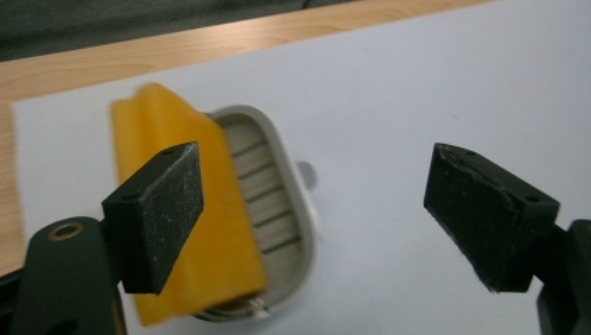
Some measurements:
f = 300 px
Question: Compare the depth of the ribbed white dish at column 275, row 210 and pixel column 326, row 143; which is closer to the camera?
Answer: The ribbed white dish at column 275, row 210.

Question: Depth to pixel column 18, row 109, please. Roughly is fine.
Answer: 23 centimetres.

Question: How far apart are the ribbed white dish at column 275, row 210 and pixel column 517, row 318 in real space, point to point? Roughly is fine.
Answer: 19 centimetres.

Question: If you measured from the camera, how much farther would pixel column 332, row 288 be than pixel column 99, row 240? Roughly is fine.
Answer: 14 centimetres.

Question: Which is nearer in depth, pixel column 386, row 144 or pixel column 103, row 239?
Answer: Pixel column 103, row 239.

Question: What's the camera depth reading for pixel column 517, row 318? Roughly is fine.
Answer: 22 centimetres.

